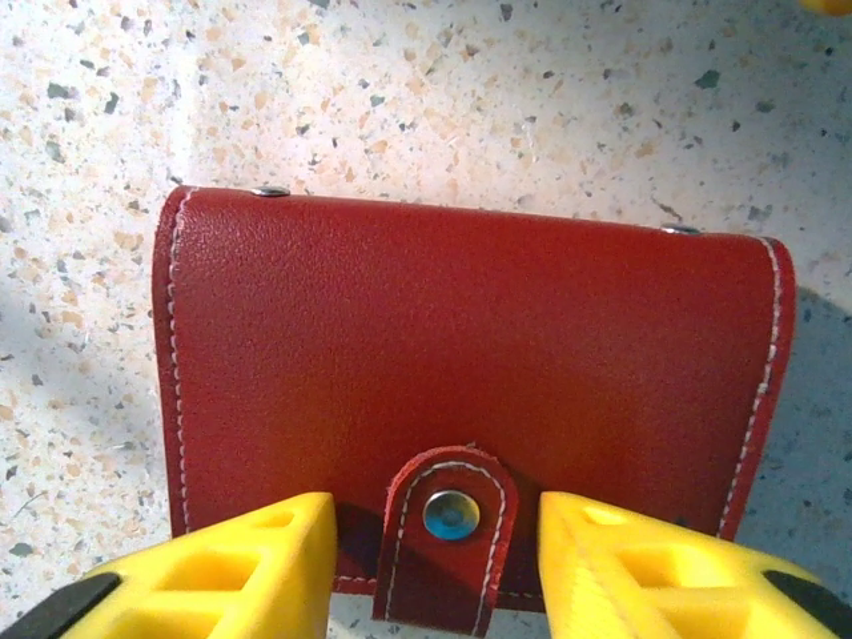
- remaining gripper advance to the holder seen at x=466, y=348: 0.006 m
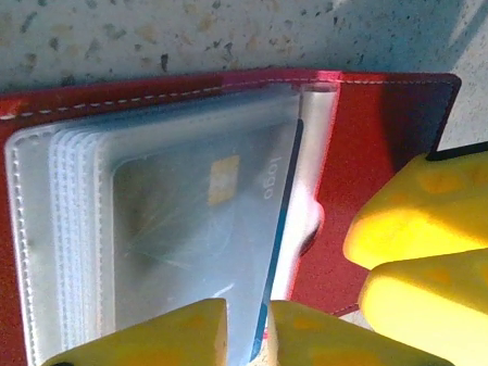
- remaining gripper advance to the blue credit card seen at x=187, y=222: 0.010 m
